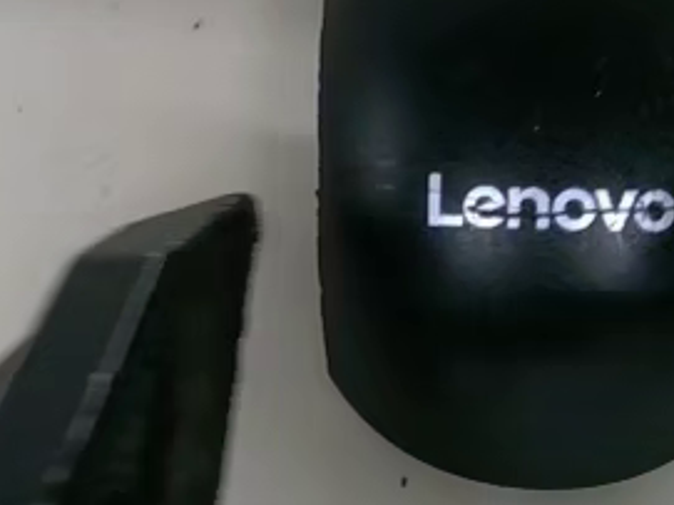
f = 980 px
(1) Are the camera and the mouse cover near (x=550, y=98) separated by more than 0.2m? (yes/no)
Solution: No.
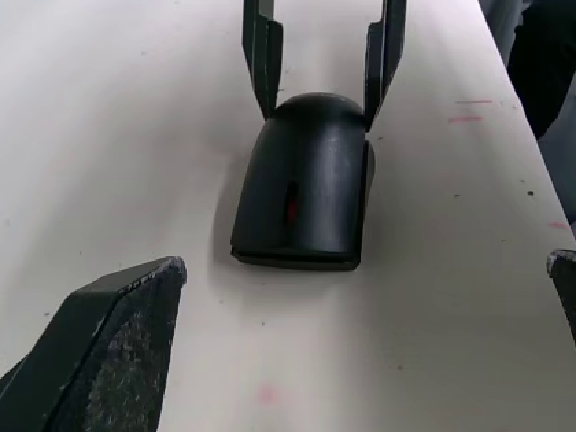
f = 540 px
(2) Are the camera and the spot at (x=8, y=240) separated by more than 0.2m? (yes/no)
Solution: Yes.
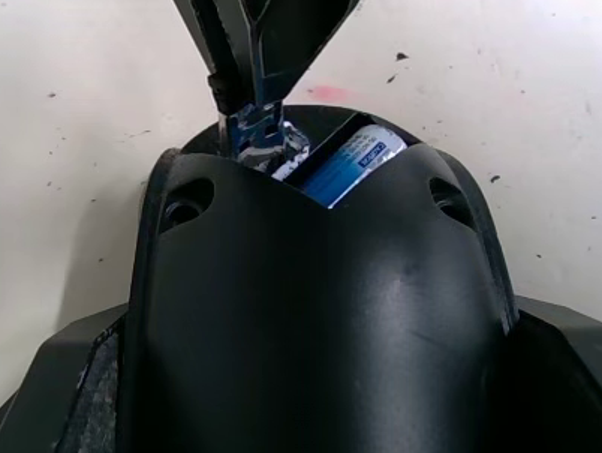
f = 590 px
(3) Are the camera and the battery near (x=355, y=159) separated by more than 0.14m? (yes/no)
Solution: No.
